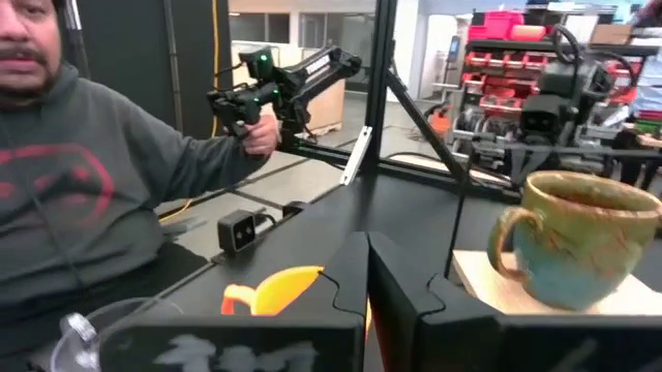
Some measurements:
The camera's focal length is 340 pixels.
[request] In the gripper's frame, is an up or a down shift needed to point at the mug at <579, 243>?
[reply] Down.
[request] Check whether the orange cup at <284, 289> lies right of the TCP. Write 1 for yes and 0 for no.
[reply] 0
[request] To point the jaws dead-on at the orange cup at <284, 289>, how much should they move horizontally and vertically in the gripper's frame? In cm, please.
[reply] Left 4.8 centimetres; down 11.6 centimetres.
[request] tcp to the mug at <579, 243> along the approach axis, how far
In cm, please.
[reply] 14.5 centimetres.
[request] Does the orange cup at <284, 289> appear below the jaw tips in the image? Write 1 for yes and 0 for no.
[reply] 1.
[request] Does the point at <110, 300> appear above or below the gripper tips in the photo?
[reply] Below.
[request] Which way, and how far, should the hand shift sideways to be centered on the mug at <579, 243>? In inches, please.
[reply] Right 7.7 inches.
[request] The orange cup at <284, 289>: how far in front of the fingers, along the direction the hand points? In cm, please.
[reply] 12.8 centimetres.
